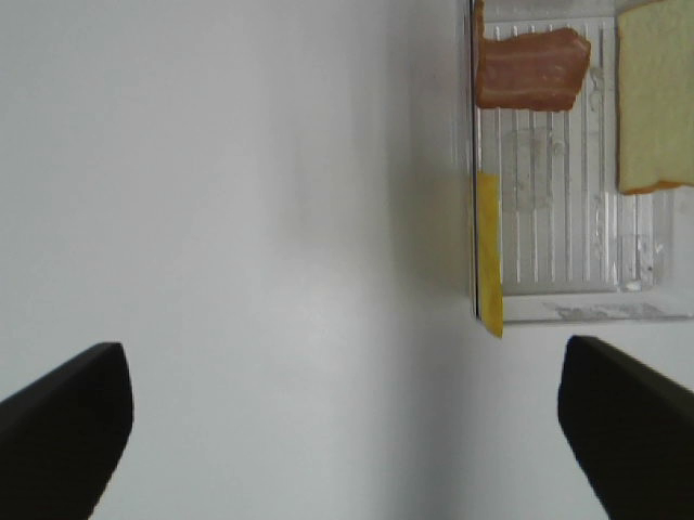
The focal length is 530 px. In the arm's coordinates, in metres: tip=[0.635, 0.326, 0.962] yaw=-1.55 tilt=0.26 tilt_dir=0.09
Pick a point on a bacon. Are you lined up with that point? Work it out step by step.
Bacon: at (534, 70)
Where the gripper would land: (344, 246)
Error right in the image ≈ 0.115 m
Error up in the image ≈ 0.113 m
Image right, in the arm's axes = (cos(yaw), sin(yaw)) = (cos(-1.55), sin(-1.55)) = (0.021, -1.000)
Image up, in the arm's axes = (-sin(yaw), cos(yaw)) = (1.000, 0.021)
Move = error right * image right + error up * image up = 0.115 * (0.021, -1.000) + 0.113 * (1.000, 0.021) = (0.115, -0.113) m
Target = tip + move = (0.635, 0.326) + (0.115, -0.113) = (0.750, 0.213) m
Distance to move = sqrt(0.115^2 + (-0.113)^2) = 0.161 m
Lined up (within 0.02 m)? 0.161 >= 0.02, so no
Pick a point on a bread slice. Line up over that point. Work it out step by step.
Bread slice: at (656, 31)
Where the gripper would land: (344, 246)
Error right in the image ≈ 0.173 m
Error up in the image ≈ 0.128 m
Image right, in the arm's axes = (cos(yaw), sin(yaw)) = (cos(-1.55), sin(-1.55)) = (0.021, -1.000)
Image up, in the arm's axes = (-sin(yaw), cos(yaw)) = (1.000, 0.021)
Move = error right * image right + error up * image up = 0.173 * (0.021, -1.000) + 0.128 * (1.000, 0.021) = (0.132, -0.170) m
Target = tip + move = (0.635, 0.326) + (0.132, -0.170) = (0.767, 0.156) m
Distance to move = sqrt(0.132^2 + (-0.170)^2) = 0.215 m
Lined up before the move (within 0.02 m)? 0.215 >= 0.02, so no
